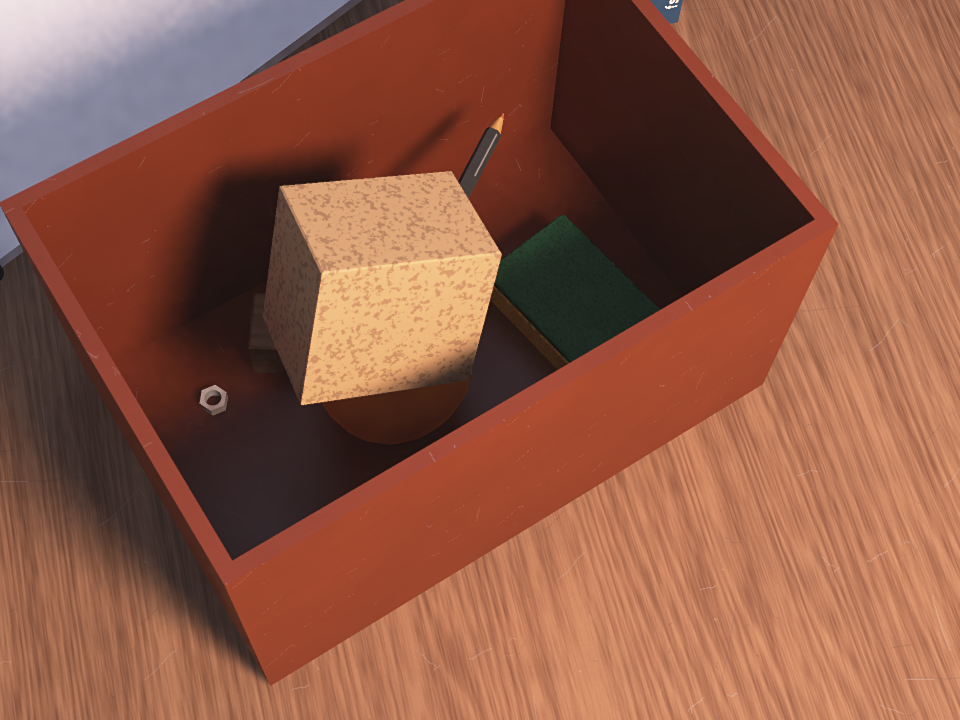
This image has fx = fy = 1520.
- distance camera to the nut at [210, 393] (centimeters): 79.0
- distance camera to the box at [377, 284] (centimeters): 63.0
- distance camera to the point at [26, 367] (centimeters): 80.1
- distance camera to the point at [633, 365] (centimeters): 64.9
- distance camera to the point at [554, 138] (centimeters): 86.6
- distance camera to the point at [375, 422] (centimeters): 73.2
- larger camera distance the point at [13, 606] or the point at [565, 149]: point at [565, 149]
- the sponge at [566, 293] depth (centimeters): 79.3
